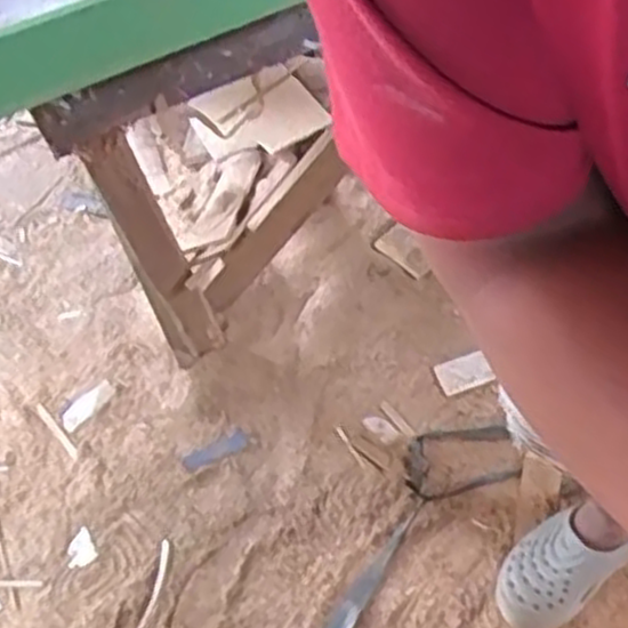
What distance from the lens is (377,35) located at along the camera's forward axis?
280mm

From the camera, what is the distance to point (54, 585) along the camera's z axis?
57.76 inches

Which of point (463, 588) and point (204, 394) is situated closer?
point (463, 588)

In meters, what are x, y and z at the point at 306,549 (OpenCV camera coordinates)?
(-0.008, 0.374, 1.424)

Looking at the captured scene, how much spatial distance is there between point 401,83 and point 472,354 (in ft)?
4.416

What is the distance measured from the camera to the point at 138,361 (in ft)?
5.428

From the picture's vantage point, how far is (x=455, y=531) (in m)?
1.387

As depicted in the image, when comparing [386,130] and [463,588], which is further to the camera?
[463,588]

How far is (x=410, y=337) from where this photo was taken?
5.272ft

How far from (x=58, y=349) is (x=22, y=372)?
0.076 meters

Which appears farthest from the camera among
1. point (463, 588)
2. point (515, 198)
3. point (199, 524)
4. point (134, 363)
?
point (134, 363)

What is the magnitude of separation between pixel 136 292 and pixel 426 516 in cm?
76.1

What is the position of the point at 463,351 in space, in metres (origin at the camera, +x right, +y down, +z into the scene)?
(0.282, 0.070, 1.591)

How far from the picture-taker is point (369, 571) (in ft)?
4.548

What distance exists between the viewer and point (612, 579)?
1286mm

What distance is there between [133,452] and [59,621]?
10.97 inches

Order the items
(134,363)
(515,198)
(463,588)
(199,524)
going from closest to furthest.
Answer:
(515,198), (463,588), (199,524), (134,363)

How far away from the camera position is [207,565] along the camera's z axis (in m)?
1.440

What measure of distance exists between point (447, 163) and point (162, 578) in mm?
1256

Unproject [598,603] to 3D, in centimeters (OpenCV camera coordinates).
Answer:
(42.6, 42.9, 127.7)

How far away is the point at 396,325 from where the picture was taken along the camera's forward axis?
5.306 ft

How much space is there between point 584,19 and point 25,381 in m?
1.614

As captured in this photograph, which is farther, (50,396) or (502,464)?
(50,396)
